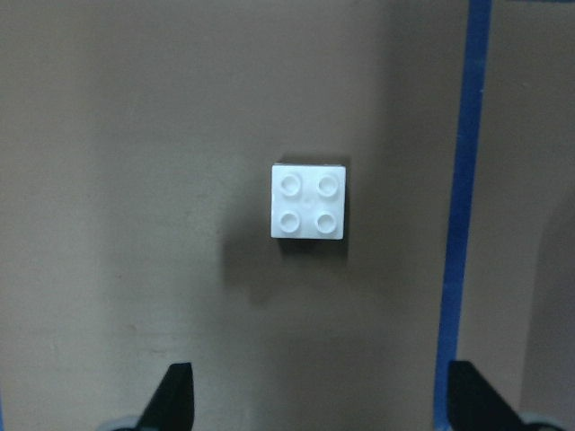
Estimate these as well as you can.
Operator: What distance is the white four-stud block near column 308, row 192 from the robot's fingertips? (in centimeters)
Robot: about 7.0 cm
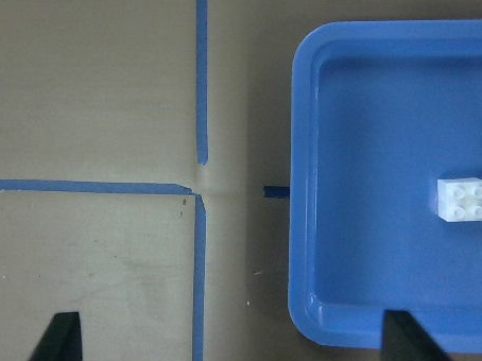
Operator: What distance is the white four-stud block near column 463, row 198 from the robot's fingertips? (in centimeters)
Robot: about 31.1 cm
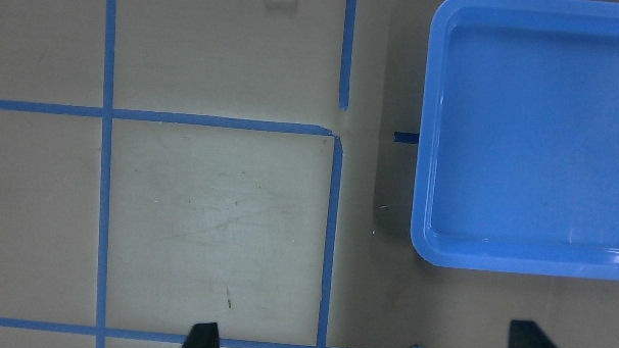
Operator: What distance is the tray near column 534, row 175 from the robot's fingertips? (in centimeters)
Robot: about 38.2 cm
